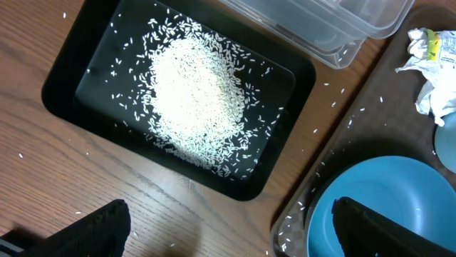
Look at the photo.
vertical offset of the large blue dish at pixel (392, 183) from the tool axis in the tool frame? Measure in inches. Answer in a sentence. In the gripper frame, the vertical correction needed to align with the large blue dish at pixel (392, 183) is 5.2 inches down.
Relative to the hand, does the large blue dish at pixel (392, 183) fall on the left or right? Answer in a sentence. Measured against the claw, the large blue dish at pixel (392, 183) lies right.
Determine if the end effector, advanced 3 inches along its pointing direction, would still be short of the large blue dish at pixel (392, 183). Yes
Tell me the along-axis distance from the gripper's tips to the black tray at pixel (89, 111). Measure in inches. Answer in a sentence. In the gripper's forward direction, the gap from the tips to the black tray at pixel (89, 111) measures 7.8 inches.
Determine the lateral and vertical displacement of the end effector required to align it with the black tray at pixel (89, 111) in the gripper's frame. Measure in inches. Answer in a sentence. The sideways and vertical offset from the gripper's axis to the black tray at pixel (89, 111) is 6.9 inches left and 1.4 inches down.
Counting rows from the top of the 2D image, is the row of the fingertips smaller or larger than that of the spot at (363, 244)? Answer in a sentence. The row number is smaller for the fingertips.
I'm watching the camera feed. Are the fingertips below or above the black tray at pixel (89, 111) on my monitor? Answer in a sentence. The fingertips appear below the black tray at pixel (89, 111) in the camera image.
